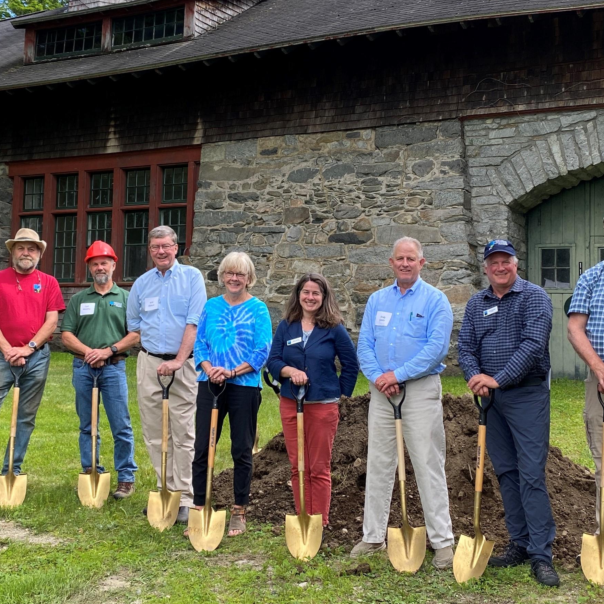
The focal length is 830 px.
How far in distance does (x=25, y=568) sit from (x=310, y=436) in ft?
5.54

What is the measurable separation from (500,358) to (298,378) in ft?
3.75

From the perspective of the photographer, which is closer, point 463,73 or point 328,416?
point 328,416

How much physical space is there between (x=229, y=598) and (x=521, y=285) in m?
2.22

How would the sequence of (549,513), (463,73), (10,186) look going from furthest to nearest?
(10,186) > (463,73) > (549,513)

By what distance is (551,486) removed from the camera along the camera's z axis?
526 centimetres

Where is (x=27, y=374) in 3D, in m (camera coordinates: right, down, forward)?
(-1.95, 0.51, 6.01)

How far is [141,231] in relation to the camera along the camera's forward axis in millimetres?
14410

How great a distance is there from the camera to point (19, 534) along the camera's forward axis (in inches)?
200

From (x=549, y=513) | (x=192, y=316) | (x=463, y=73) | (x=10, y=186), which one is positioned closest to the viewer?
(x=549, y=513)

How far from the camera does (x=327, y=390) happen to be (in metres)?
4.85

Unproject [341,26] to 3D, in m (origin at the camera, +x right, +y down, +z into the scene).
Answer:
(0.56, -3.91, 11.85)

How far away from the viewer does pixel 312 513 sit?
4888 millimetres

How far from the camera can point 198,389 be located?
5348 millimetres

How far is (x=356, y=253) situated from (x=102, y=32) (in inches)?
281

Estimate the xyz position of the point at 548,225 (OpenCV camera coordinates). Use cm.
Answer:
(348, -107, 1166)

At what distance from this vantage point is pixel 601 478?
167 inches

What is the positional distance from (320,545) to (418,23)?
7.84 m

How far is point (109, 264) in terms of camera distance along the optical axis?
19.8ft

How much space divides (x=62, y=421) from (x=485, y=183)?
6273mm

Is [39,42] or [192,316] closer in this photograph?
[192,316]

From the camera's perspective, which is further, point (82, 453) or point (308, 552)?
point (82, 453)

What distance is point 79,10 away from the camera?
51.4 feet
